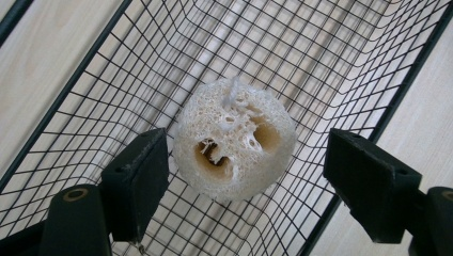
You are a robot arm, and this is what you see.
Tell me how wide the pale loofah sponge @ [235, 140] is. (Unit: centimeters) 6.0 cm.
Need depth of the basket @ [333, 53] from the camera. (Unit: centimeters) 19.4 cm.
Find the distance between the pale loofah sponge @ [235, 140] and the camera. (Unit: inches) 4.4 in.
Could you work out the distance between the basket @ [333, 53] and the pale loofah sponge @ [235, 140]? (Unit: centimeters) 13.7 cm.
